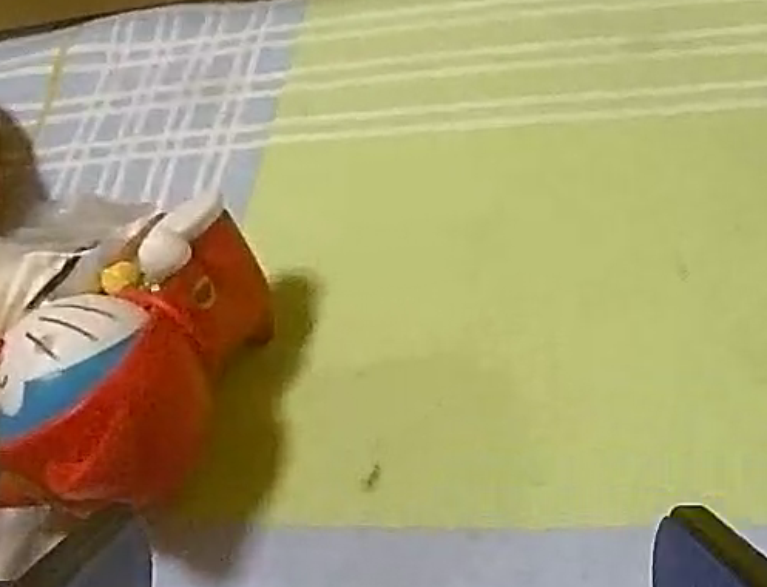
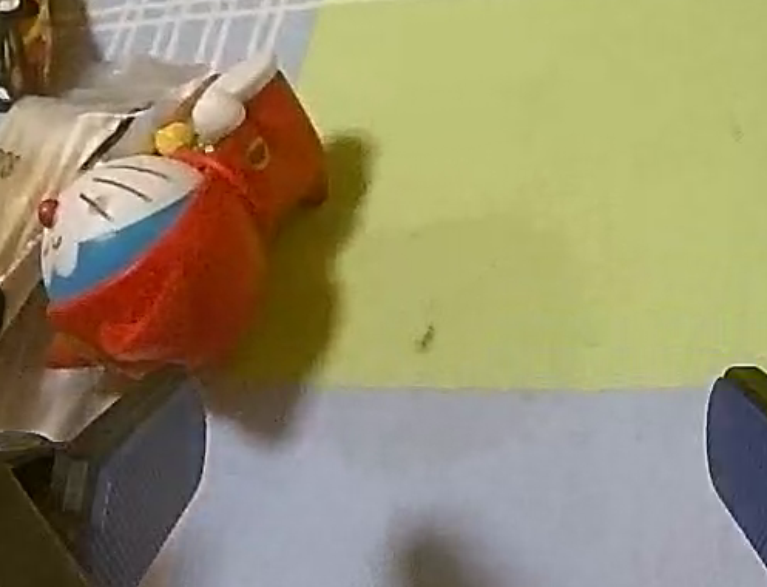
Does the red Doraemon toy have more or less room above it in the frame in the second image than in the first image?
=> less
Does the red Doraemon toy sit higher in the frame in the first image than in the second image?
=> no
